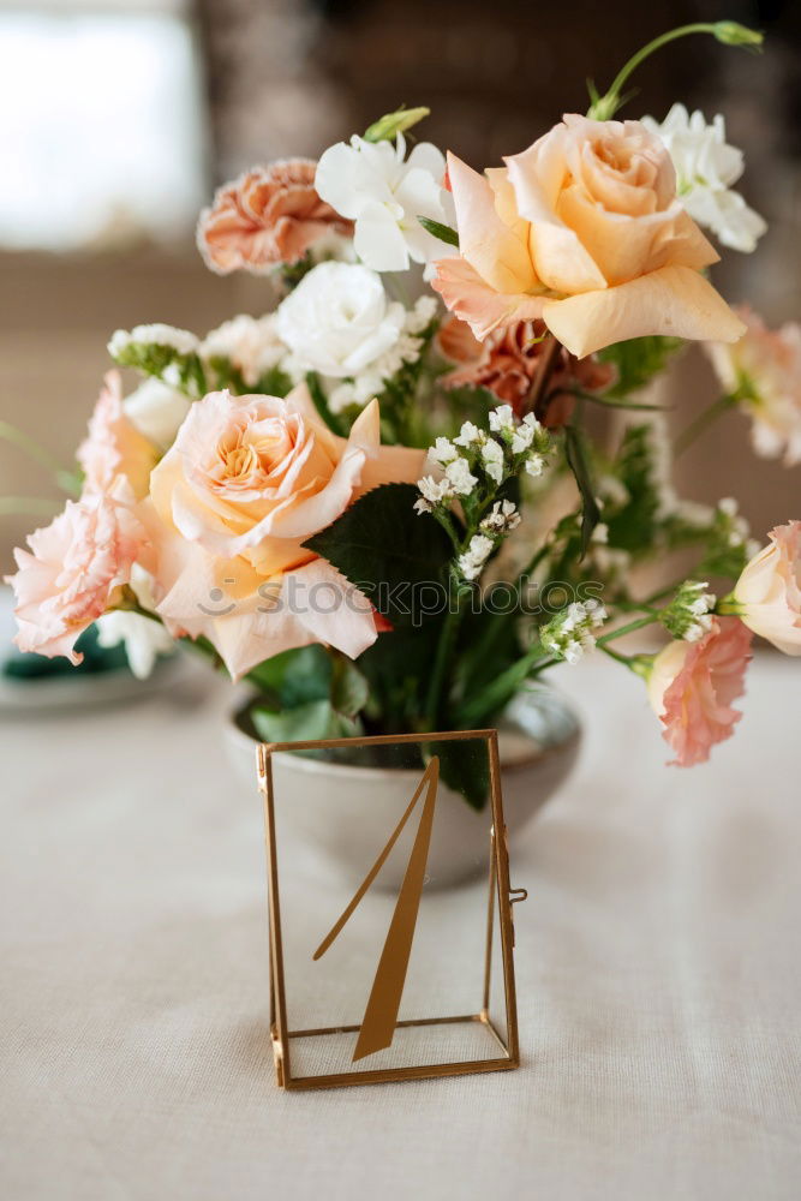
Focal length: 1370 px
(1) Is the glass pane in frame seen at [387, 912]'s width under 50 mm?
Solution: nope
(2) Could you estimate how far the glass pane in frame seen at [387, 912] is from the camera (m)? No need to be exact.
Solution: It's about 0.51 m away.
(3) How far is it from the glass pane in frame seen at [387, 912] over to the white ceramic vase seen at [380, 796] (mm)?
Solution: Close to 50 mm.
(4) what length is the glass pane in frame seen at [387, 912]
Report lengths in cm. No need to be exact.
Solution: 13 cm, roughly.
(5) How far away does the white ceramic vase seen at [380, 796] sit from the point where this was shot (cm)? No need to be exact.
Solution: Approximately 54 cm.
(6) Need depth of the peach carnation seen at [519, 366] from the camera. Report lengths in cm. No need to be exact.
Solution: It's roughly 52 cm from the lens.
